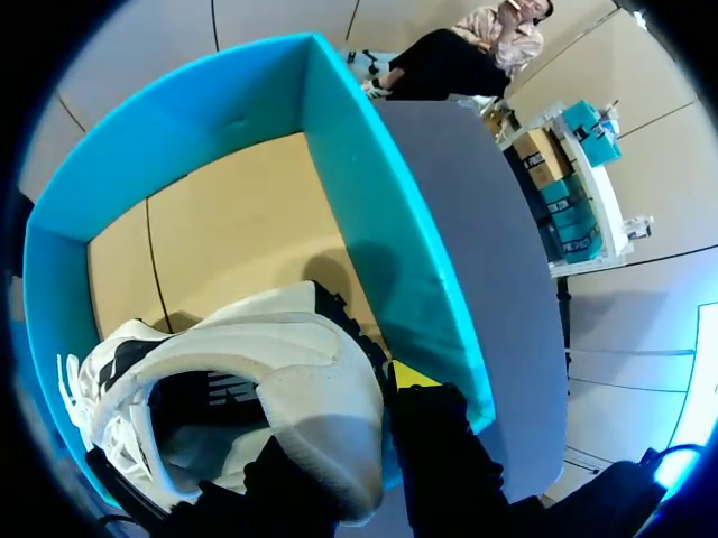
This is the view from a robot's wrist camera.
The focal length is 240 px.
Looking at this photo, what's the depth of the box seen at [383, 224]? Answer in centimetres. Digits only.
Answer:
13.8
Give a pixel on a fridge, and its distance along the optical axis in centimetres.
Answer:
no fridge visible
